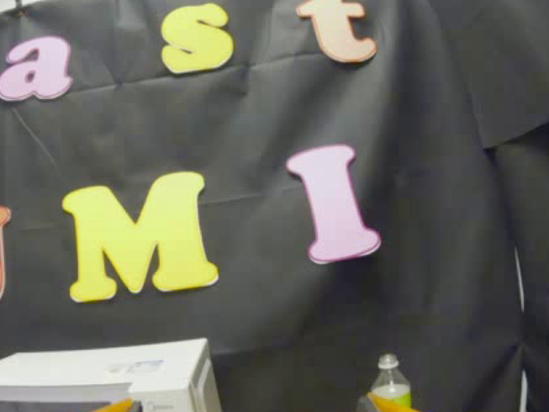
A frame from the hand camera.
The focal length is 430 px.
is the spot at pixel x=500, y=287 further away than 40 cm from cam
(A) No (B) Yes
B
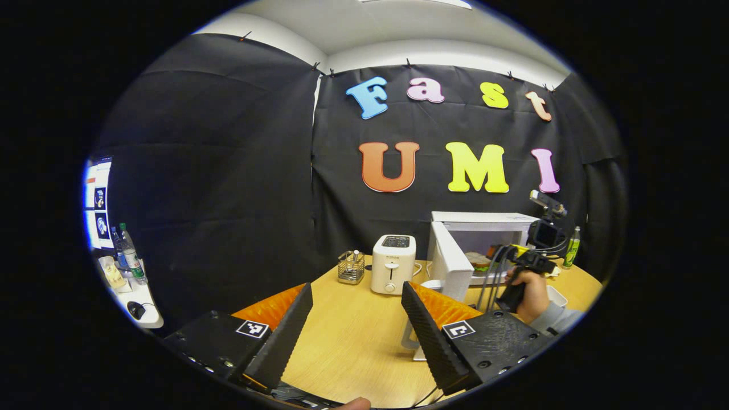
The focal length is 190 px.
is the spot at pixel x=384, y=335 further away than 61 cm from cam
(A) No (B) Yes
A
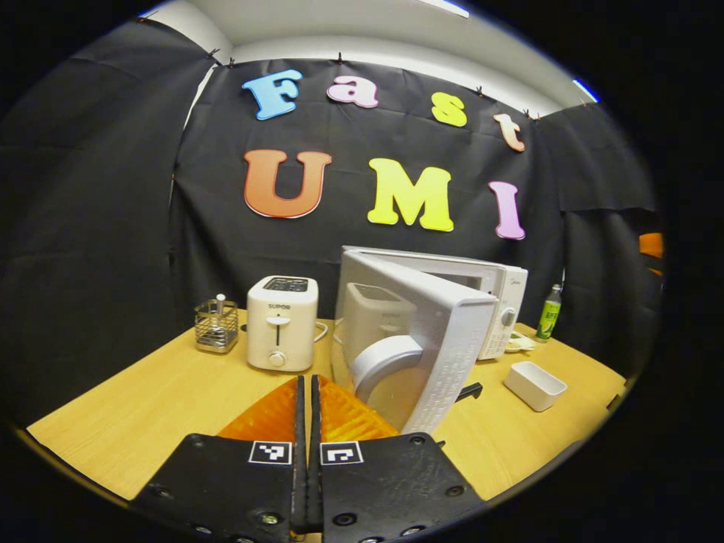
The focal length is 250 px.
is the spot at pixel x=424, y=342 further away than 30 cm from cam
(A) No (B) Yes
A
